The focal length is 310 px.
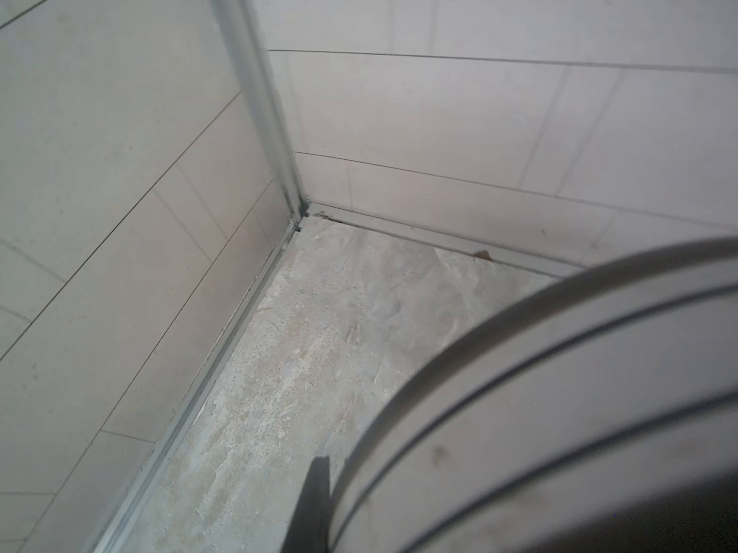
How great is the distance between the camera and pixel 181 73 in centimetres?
29.6

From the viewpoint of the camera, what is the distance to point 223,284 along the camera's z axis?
41.8 cm

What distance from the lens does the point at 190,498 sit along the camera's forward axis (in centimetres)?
29.2

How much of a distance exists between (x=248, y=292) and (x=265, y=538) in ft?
0.956

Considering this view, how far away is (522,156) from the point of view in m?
0.352

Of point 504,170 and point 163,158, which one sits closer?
point 163,158

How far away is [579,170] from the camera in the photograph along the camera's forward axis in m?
0.343

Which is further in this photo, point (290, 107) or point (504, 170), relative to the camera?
point (290, 107)

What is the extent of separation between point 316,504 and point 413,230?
0.412 m

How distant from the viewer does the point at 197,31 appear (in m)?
0.301

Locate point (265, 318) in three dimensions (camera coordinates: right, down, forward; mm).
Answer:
(-138, 53, 394)

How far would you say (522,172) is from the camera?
36.5cm

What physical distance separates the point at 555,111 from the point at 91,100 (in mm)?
392

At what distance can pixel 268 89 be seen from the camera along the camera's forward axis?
374mm

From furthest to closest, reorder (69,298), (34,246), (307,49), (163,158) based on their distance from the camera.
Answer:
(307,49), (163,158), (69,298), (34,246)

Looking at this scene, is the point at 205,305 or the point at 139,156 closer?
the point at 139,156

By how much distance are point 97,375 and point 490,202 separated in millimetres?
469

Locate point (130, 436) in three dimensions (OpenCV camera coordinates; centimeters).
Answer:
(-27.9, 17.5, 32.5)

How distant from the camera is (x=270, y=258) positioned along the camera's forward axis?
1.600 ft

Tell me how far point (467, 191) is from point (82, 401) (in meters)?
0.470

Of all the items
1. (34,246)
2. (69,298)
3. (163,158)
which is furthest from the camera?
(163,158)

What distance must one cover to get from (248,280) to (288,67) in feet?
0.887

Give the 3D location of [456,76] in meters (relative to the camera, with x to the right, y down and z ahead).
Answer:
(0.078, -0.172, 0.313)
